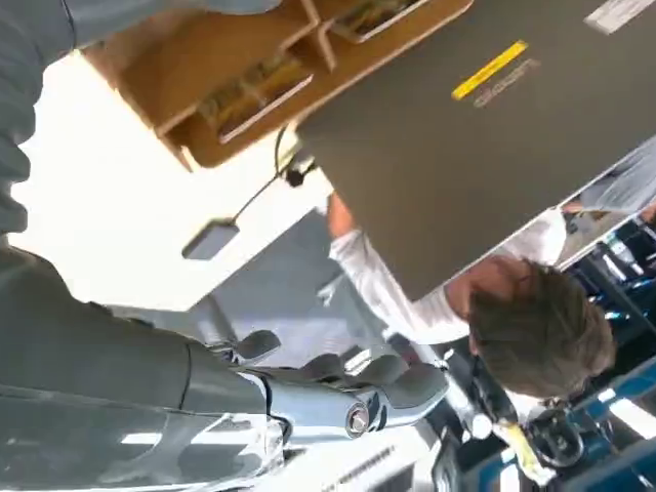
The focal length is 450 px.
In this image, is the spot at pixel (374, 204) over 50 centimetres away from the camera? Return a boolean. False
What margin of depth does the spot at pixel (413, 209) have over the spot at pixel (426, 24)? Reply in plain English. 12.4 centimetres more distance.
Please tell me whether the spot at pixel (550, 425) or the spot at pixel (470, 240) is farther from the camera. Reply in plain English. The more distant is the spot at pixel (550, 425).
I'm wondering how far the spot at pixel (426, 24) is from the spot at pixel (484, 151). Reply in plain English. Estimated: 14.7 centimetres.
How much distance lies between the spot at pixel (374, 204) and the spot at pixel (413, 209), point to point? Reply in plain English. Close to 3.6 centimetres.
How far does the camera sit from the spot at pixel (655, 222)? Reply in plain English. I'd say 196.4 centimetres.
